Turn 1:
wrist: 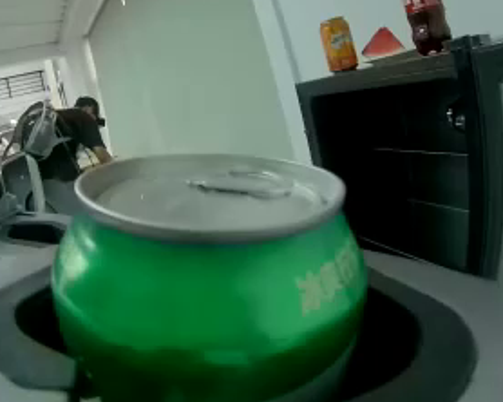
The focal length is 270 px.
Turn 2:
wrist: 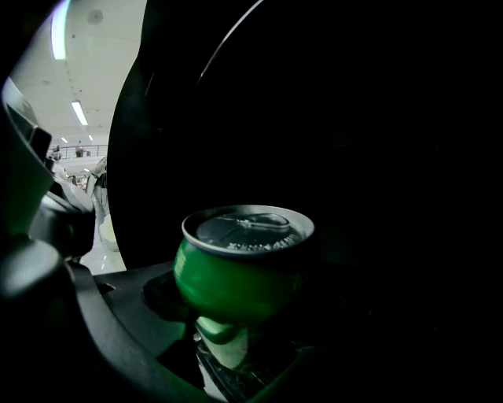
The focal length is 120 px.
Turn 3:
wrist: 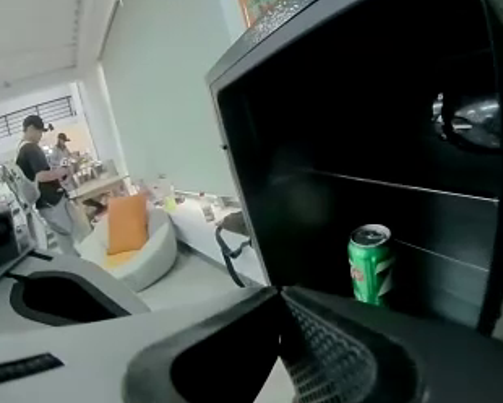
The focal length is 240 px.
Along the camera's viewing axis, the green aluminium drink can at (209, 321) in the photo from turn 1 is seven centimetres out.
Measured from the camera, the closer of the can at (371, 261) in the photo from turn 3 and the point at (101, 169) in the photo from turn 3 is the can at (371, 261) in the photo from turn 3.
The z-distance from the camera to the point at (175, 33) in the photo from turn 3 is one hundred twenty-four centimetres.
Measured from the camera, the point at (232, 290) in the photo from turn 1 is seven centimetres away.
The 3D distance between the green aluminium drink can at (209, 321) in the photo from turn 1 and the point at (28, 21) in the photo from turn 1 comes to four hundred twenty-three centimetres.
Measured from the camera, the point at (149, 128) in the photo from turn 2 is eleven centimetres away.
